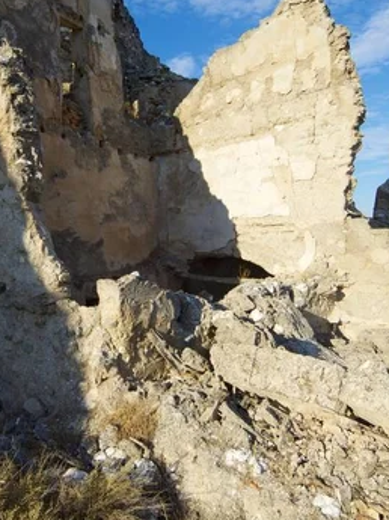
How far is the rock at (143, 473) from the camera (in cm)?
316.4
